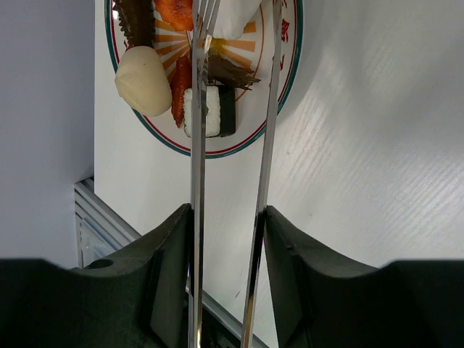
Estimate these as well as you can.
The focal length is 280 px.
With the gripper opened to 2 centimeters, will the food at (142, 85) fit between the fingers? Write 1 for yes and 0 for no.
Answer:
0
